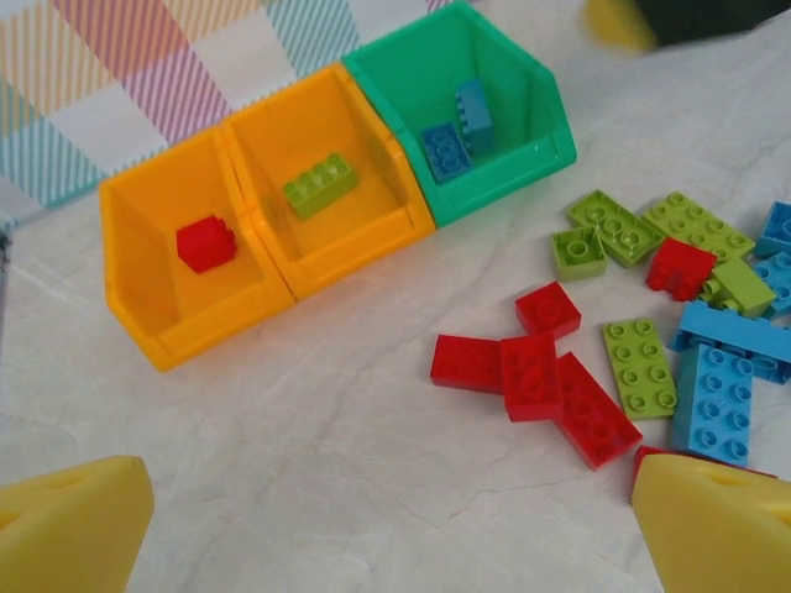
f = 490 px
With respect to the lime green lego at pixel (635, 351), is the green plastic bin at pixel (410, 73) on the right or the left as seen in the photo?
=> left
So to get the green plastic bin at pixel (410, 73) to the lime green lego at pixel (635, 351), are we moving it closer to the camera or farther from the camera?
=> closer
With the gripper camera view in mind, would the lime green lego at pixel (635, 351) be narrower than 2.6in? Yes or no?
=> yes
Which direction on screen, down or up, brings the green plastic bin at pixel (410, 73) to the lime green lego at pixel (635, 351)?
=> down
